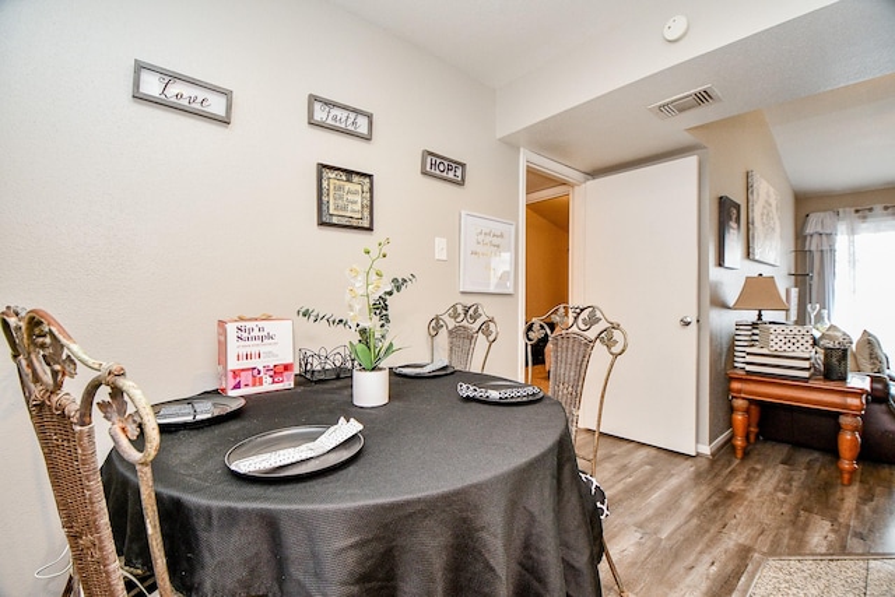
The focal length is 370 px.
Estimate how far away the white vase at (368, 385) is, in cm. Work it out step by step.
Edges: (370, 370), (370, 408)
Actual span ≈ 11.5 cm
Span in pixels = 408 - 370 = 38 px
Distance = focal length × actual span / span in pixels = 370 × 11.5 / 38 = 112.0 cm
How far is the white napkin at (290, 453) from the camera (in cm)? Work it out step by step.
Edges: (237, 473), (360, 423)
Actual span ≈ 26.0 cm
Span in pixels = √((360 - 237)² + (473 - 423)²) = 133 px
Distance = focal length × actual span / span in pixels = 370 × 26.0 / 133 = 72.3 cm
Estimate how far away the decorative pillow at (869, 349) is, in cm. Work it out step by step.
Edges: (864, 329), (882, 373)
Actual span ≈ 40.4 cm
Span in pixels = √((882 - 864)² + (373 - 329)²) = 48 px
Distance = focal length × actual span / span in pixels = 370 × 40.4 / 48 = 311.4 cm
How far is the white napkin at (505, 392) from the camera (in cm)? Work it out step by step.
Edges: (457, 392), (543, 392)
Actual span ≈ 27.2 cm
Span in pixels = 543 - 457 = 86 px
Distance = focal length × actual span / span in pixels = 370 × 27.2 / 86 = 117.0 cm
